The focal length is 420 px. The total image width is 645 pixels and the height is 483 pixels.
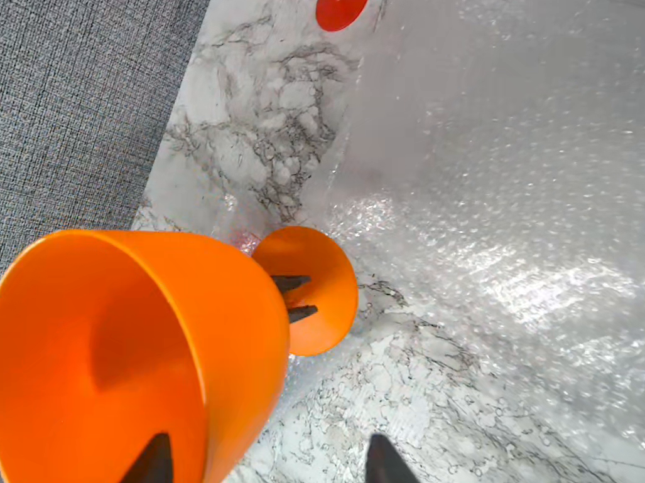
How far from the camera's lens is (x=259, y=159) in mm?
549

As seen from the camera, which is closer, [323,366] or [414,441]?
[414,441]

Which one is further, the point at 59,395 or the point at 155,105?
the point at 155,105

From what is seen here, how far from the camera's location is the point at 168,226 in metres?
0.645

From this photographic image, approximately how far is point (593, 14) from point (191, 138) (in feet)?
1.671

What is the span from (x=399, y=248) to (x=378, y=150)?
101 millimetres

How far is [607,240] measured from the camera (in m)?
0.332

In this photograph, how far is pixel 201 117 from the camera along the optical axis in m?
0.634

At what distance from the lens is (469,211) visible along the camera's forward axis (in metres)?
0.389

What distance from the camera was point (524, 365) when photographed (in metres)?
0.349

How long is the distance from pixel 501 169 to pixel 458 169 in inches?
1.39

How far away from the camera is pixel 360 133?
46.6 cm

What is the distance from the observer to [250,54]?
1.938ft

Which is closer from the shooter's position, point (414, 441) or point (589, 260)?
point (589, 260)

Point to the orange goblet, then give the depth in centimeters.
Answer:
[98, 365], 16.1 centimeters

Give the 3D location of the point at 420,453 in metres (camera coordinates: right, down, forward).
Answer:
(0.081, 0.169, 0.382)

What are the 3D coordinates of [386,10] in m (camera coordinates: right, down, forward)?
(0.068, -0.240, 0.470)

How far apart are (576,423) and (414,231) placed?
0.180 m
